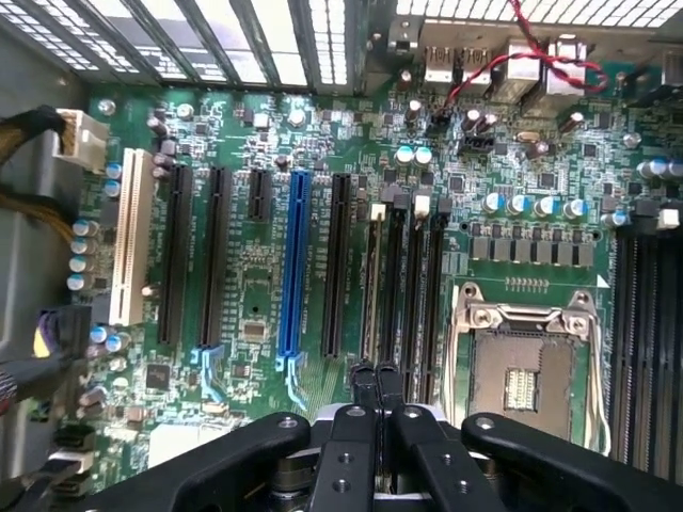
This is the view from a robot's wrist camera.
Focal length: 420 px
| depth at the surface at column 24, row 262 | 19.1 centimetres |
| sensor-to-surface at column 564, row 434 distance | 20.4 centimetres |
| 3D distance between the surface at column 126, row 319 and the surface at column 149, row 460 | 7.0 centimetres |
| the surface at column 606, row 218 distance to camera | 20.6 centimetres |
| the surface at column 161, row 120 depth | 21.6 centimetres |
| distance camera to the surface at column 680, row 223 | 19.3 centimetres |
